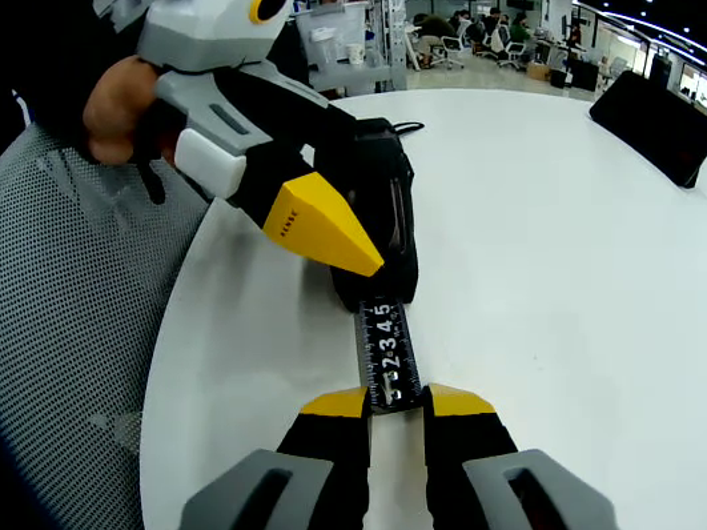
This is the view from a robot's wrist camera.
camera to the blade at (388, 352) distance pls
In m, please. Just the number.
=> 0.122
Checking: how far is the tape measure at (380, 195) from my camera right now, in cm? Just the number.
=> 11.9
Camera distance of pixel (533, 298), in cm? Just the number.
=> 14.1
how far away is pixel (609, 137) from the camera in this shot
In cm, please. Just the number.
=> 26.7
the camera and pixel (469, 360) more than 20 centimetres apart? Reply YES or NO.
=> NO
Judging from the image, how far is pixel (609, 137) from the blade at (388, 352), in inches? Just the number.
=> 18.3
